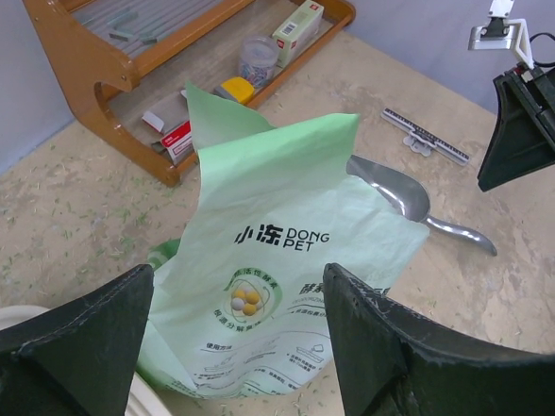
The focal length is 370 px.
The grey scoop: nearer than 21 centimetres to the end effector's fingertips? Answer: no
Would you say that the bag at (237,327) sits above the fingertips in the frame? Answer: No.
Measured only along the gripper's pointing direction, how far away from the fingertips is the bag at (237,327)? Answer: Looks like 2.9 centimetres.
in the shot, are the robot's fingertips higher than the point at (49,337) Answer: Yes.
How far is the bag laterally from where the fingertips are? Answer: Looks like 0.6 centimetres left.
